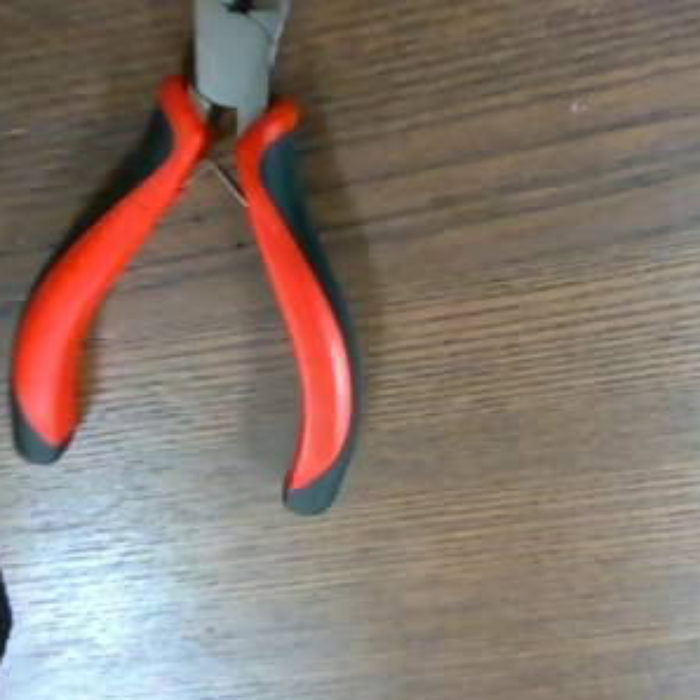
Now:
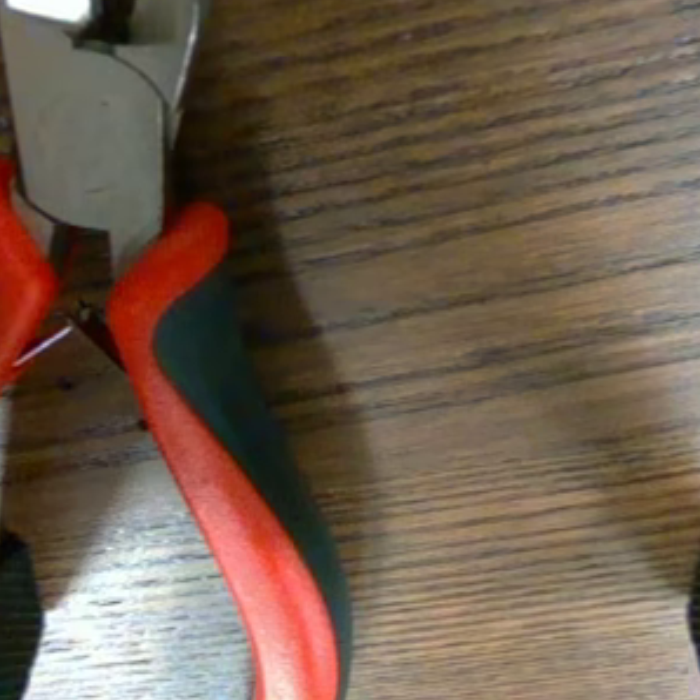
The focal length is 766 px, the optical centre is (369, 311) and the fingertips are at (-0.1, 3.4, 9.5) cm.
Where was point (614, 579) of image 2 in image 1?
[528, 364]
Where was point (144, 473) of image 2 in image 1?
[236, 282]
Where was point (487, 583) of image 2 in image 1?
[448, 366]
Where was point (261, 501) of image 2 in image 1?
[311, 273]
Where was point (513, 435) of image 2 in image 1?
[459, 256]
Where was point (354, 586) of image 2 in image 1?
[364, 364]
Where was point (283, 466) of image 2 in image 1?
[322, 261]
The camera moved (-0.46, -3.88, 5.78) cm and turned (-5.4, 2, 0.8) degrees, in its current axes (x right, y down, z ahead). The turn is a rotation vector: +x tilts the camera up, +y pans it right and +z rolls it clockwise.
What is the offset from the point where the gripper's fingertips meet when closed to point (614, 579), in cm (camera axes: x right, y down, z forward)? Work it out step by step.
Same point in image 1: (528, 364)
Lens distortion: small
Corrected for the turn = (528, 364) rotated by (5.4, -2, -0.8) degrees = (500, 290)
Shift in y = 290 - 579 = -289 px
Pixels from centre = 290 - 311 = -21 px
Depth = (focal length * move down - pixels from centre * move ahead) / shift = (766 * (-3.88) - (-21) * 5.78) / (-289) = (-2972.08 - (-121.38)) / (-289) = -2850.7 / (-289) = 9.9 cm
Right of the camera = (x - centre x) * depth / focal length = (614 - 369) * 9.9 / 766 = 3.2 cm
Down from the camera = (y - centre y) * depth / focal length = (579 - 311) * 9.9 / 766 = 3.5 cm
Offset = (right, down, depth) - fingertips = (3.2, 3.5, 9.9) - (-0.1, 3.4, 9.5) = (3.3, 0.1, 0.4) cm
Between the fingers? maybe
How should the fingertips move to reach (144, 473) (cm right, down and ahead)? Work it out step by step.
Same point in image 1: (236, 282)
Lens distortion: small
Corrected for the turn = (236, 282) rotated by (5.4, -2, -0.8) degrees = (206, 211)
Shift in y = 211 - 473 = -262 px
Pixels from centre = 211 - 311 = -100 px
Depth = (focal length * move down - pixels from centre * move ahead) / shift = (766 * (-3.88) - (-100) * 5.78) / (-262) = (-2972.08 - (-578)) / (-262) = -2394.08 / (-262) = 9.1 cm
Right of the camera = (x - centre x) * depth / focal length = (144 - 369) * 9.1 / 766 = -2.7 cm
Down from the camera = (y - centre y) * depth / focal length = (473 - 311) * 9.1 / 766 = 1.9 cm
Offset = (right, down, depth) - fingertips = (-2.7, 1.9, 9.1) - (-0.1, 3.4, 9.5) = (-2.6, -1.5, -0.4) cm
Between the fingers? maybe
